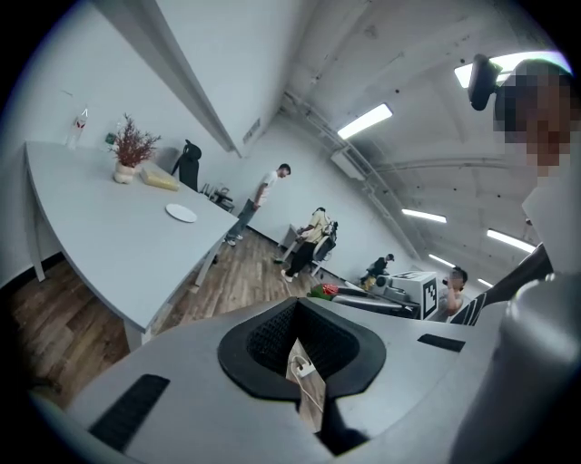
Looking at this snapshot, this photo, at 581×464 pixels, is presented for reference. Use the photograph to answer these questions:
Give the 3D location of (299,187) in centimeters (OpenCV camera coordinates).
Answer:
(11.5, -119.1, 350.4)

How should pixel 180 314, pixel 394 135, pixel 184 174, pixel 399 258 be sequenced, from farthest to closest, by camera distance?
pixel 399 258, pixel 394 135, pixel 184 174, pixel 180 314

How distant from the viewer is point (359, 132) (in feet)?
7.88

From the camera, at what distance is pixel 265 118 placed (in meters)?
2.39

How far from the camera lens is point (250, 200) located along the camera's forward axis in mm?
2250

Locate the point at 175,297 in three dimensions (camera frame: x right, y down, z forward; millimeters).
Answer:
(-950, 525, 830)

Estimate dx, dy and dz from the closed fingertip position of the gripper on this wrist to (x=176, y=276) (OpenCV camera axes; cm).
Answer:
(-31.3, 6.2, 17.1)

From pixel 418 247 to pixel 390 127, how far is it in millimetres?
5202

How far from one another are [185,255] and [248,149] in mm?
3251

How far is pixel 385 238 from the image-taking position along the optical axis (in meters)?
4.49

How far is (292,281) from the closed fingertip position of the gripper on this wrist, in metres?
2.51

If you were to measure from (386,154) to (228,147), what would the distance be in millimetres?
3311

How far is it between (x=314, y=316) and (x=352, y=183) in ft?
14.11

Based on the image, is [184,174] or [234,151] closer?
[184,174]

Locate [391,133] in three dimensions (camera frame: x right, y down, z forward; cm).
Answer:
(179.1, -183.0, 189.5)

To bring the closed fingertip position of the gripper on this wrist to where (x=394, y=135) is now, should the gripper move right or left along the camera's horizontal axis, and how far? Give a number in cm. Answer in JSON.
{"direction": "right", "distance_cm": 183.3}

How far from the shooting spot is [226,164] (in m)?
2.67

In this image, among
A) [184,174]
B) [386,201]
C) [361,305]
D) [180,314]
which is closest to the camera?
[361,305]

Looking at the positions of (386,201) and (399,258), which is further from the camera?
(399,258)

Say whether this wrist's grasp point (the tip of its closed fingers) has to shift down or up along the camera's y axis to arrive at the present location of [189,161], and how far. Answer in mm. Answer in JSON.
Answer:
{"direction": "up", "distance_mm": 759}

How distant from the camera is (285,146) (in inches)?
123.64

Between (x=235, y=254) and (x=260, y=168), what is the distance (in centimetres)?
222.2

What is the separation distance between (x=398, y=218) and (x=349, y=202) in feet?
6.50

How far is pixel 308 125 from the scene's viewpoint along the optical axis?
3.01m

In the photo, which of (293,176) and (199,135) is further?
(293,176)

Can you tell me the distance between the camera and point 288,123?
2977 mm

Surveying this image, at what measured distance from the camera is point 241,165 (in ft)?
9.99
